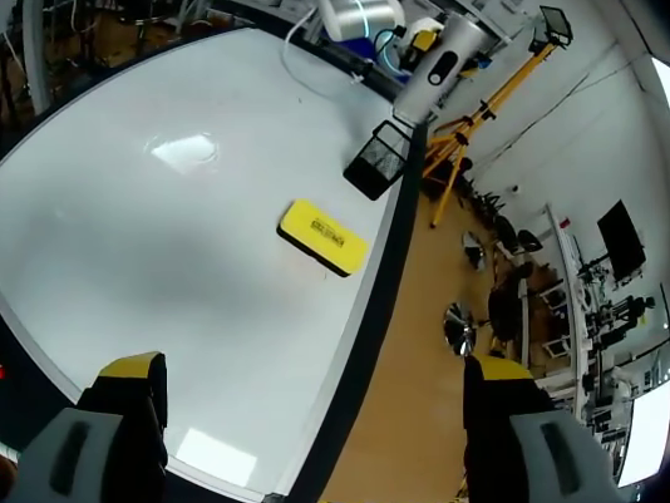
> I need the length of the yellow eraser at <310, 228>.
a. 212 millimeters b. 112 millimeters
b
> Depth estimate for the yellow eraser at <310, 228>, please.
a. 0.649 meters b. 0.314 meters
b
